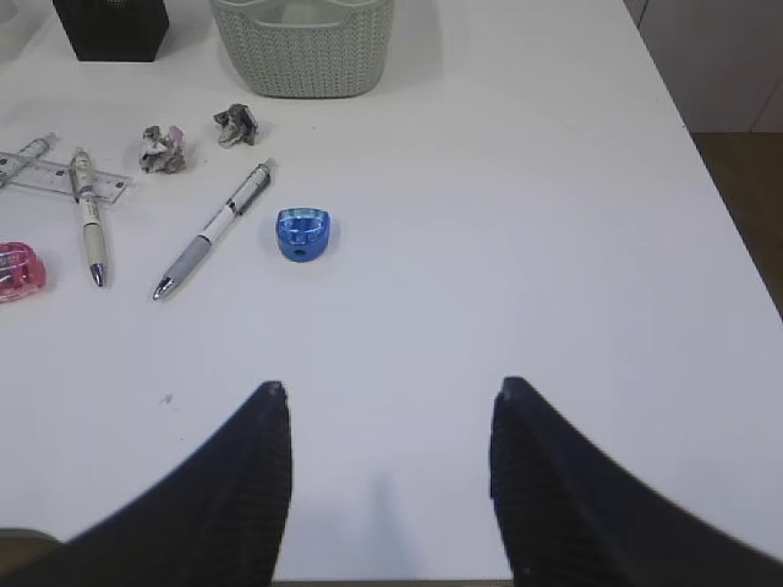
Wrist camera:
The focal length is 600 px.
Q: To bring the blue sharpener within the gripper's grasp, should the gripper travel toward the camera image's left side?
A: yes
Q: From the camera's view, does the blue sharpener add to the count of things on the gripper's right side?
A: no
